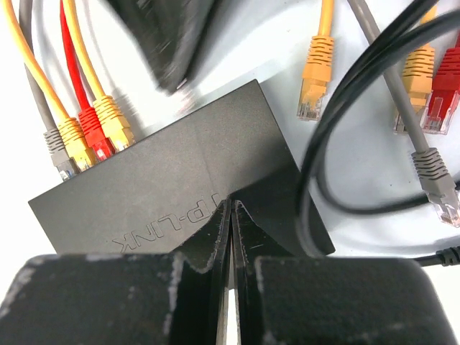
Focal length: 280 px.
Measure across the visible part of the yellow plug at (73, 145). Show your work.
True span ≈ 1.4 cm
Edge pixels: (66, 149), (85, 139)
Apparent span = √((85 - 66)² + (149 - 139)²) = 21 px
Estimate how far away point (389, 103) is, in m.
0.148
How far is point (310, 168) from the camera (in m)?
0.144
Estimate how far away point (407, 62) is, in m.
0.141
